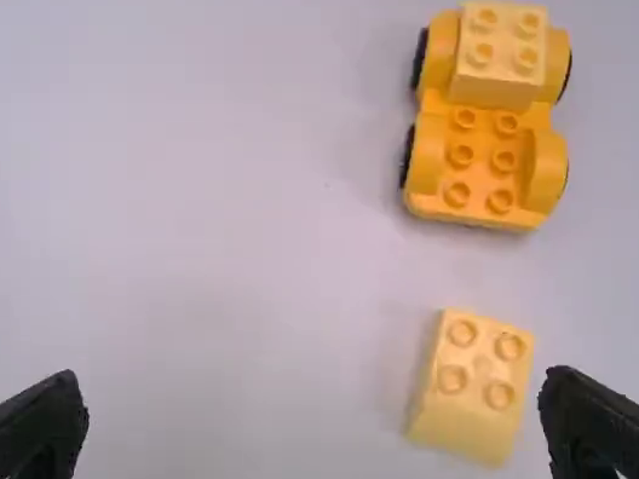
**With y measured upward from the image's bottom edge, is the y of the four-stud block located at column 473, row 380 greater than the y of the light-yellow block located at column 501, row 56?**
no

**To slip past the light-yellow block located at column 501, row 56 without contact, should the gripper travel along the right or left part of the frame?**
left

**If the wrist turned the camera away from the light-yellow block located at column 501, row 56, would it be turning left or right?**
left

